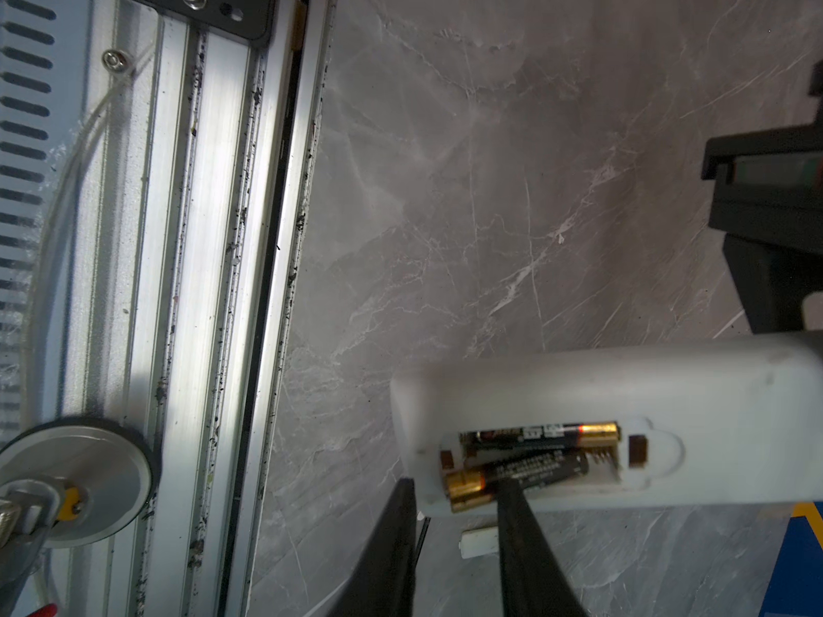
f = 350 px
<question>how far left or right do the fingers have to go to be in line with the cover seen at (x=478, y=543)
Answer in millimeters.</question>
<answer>right: 16 mm</answer>
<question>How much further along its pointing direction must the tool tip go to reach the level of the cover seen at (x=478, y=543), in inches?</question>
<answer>4.9 in</answer>
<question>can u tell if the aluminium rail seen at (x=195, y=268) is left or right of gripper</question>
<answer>left</answer>
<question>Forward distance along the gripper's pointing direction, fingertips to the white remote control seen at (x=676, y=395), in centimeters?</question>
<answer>1.0 cm</answer>
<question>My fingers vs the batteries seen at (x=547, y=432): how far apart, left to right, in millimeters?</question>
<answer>right: 26 mm</answer>
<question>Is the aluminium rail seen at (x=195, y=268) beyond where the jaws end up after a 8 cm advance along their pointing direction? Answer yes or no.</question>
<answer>yes</answer>
